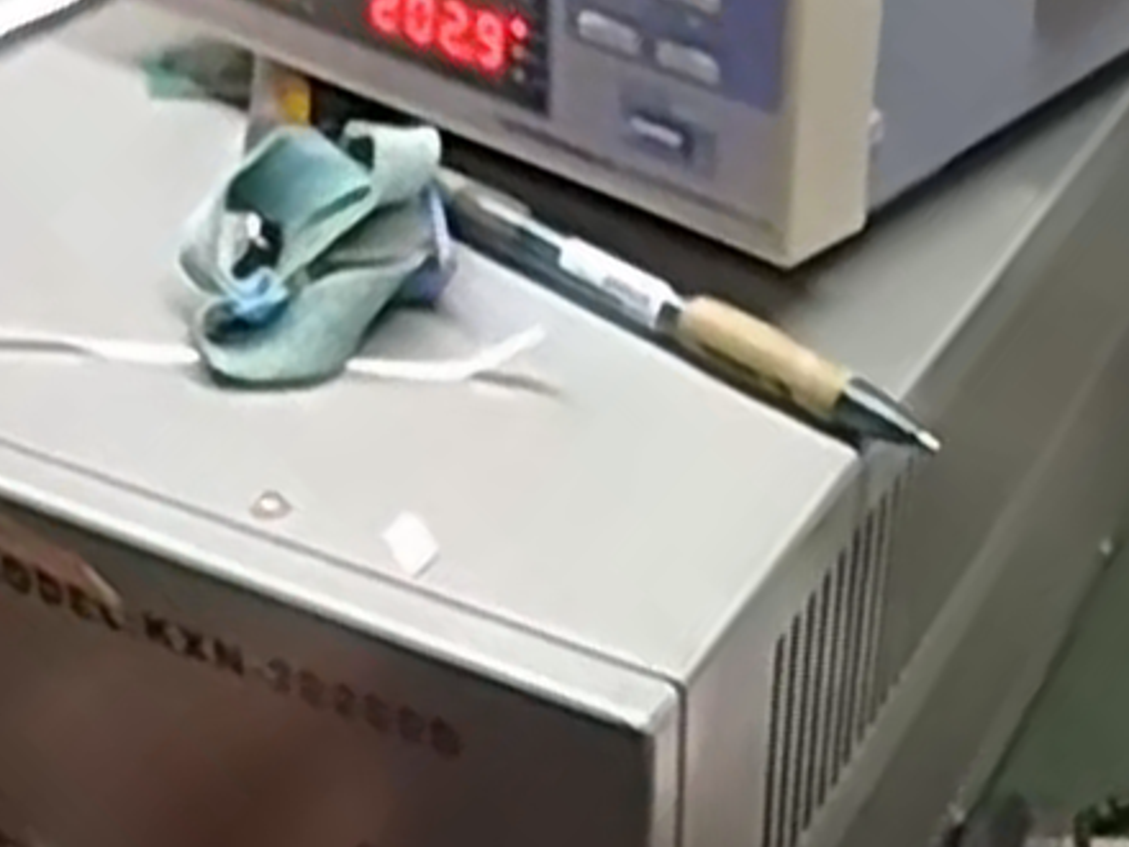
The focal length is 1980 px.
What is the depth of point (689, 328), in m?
0.389
